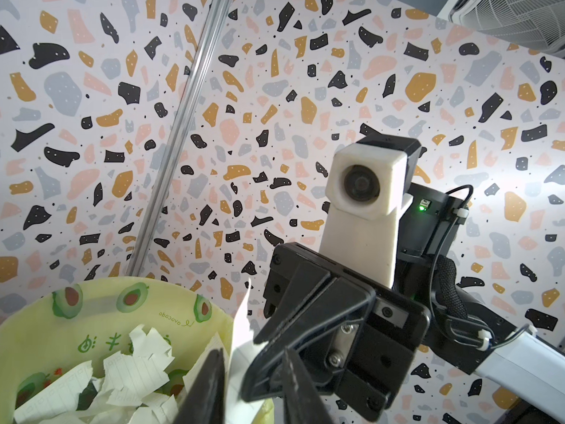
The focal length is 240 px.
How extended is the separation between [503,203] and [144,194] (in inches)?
33.44

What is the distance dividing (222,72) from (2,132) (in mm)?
459

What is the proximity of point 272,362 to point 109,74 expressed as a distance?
517 millimetres

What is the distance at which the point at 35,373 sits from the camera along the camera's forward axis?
0.22 m

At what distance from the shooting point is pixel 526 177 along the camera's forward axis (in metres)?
0.58

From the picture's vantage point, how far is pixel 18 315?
0.20m

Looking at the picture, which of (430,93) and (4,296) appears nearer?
(4,296)

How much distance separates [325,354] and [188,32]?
66.1 cm

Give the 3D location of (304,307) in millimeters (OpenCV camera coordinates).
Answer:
(11, 47, 128)

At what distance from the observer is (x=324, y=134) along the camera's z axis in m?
0.62

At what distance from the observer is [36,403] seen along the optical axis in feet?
0.72

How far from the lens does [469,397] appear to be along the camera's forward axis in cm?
62.1

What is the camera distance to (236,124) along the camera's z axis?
0.63 metres

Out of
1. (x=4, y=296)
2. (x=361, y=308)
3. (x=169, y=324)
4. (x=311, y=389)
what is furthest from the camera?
(x=4, y=296)

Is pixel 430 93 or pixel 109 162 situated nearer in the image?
pixel 109 162

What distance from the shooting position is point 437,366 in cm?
62.1

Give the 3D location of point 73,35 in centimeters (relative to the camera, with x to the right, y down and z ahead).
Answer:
(-30.7, -24.1, 33.5)

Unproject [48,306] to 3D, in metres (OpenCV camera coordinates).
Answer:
(-0.248, 0.093, 0.228)

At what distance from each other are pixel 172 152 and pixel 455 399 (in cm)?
91.2

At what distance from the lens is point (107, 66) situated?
40.1 centimetres

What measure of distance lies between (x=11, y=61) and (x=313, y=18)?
57.0cm

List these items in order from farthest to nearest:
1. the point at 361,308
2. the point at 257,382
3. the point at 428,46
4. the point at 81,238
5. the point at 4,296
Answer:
1. the point at 428,46
2. the point at 81,238
3. the point at 4,296
4. the point at 361,308
5. the point at 257,382

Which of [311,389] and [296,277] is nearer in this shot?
[311,389]
